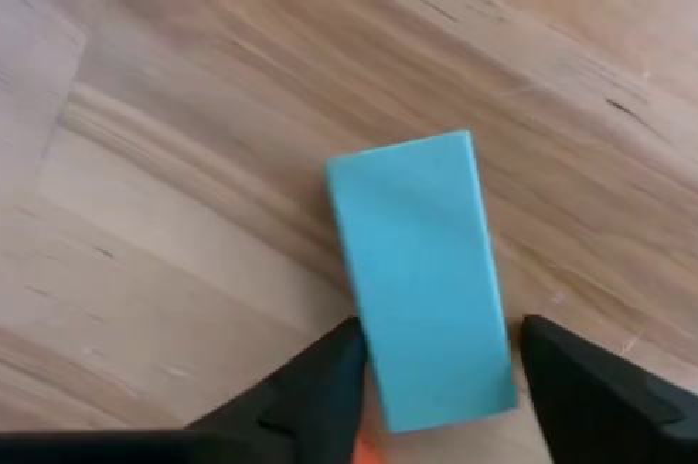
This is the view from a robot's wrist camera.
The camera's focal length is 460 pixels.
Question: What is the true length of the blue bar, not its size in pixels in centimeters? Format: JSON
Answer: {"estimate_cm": 6.0}

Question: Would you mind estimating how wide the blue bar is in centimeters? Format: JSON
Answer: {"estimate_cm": 3.0}

